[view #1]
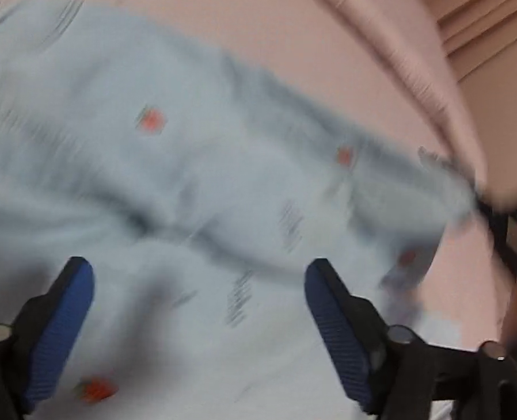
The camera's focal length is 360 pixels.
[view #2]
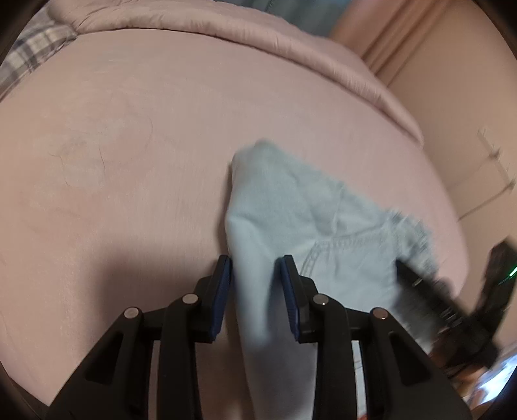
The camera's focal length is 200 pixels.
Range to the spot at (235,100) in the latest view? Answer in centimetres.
23.9

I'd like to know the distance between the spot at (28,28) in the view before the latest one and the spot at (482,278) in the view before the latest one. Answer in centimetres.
97.6

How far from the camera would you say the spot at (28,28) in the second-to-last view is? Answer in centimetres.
16.7

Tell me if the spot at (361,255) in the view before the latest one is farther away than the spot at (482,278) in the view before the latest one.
no

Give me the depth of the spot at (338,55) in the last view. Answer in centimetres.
67.0

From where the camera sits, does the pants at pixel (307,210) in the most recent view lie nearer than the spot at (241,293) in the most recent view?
no

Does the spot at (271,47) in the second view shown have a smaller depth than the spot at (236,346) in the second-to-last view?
no

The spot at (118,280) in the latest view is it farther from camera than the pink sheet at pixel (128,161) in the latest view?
no

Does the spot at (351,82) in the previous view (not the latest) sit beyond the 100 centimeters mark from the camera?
no

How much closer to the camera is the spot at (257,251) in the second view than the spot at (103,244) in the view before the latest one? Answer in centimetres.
4.7

